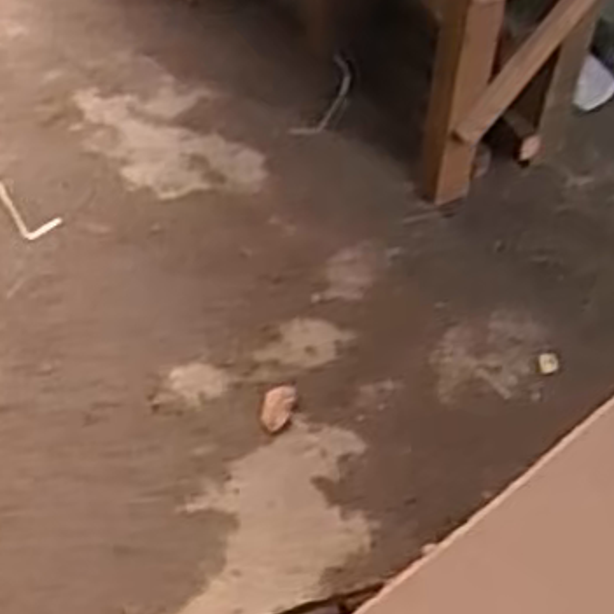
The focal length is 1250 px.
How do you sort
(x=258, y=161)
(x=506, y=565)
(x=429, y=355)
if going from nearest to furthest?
(x=506, y=565) < (x=429, y=355) < (x=258, y=161)

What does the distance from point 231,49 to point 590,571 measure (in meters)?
1.17

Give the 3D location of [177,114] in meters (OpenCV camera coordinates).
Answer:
(-0.159, -0.236, 1.527)

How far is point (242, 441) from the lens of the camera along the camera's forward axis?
3.899ft

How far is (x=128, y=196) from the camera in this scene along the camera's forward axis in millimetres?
1414

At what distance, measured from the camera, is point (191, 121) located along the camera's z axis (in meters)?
1.52

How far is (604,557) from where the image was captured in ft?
1.79

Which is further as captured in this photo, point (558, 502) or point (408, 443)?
point (408, 443)

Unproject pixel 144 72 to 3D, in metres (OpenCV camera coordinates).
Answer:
(-0.208, -0.299, 1.585)

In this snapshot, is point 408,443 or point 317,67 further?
point 317,67

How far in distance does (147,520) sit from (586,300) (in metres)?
0.53

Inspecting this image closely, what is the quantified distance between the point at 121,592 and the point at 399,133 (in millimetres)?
633

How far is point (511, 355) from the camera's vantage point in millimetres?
1278

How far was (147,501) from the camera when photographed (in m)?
1.14

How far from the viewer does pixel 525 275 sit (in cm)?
135.1

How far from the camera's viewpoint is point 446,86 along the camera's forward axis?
1322 millimetres

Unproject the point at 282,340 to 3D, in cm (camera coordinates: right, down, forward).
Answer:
(-2.5, 3.4, 127.1)

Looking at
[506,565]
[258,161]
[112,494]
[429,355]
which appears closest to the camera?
[506,565]

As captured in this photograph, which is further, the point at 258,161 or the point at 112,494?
the point at 258,161

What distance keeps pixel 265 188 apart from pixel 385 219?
14.2 centimetres

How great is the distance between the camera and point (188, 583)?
1083mm

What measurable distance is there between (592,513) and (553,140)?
0.98 m

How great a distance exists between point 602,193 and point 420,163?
21.2 cm
